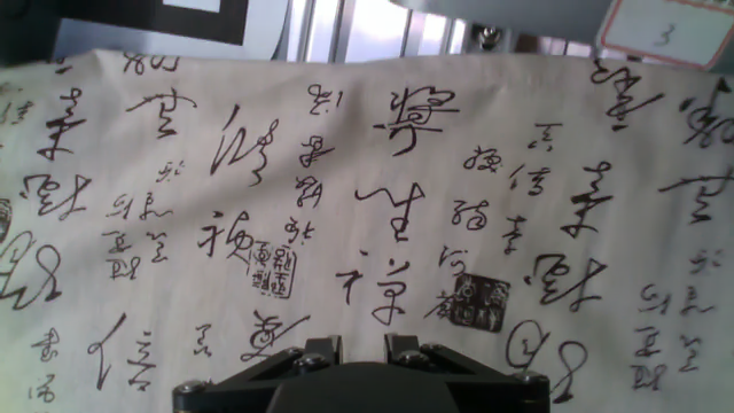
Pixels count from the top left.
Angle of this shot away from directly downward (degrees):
8°
